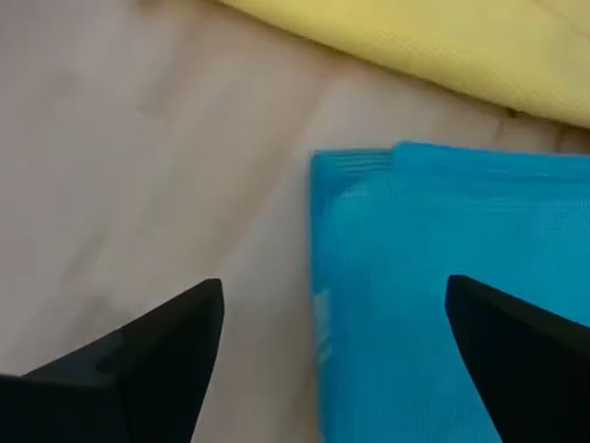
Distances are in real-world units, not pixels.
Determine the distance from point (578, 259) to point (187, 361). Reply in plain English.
About 14.9 centimetres, straight-line.
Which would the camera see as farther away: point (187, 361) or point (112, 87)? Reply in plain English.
Point (112, 87) is the farther one.
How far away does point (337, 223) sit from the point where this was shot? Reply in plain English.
The depth is 14.1 centimetres.
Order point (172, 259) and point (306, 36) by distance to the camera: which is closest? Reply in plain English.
Should be point (172, 259).
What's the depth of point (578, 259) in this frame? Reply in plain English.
Roughly 15.0 centimetres from the viewpoint.
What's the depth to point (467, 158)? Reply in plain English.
Roughly 15.3 centimetres.
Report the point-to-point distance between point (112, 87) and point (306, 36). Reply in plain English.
Approximately 7.5 centimetres.
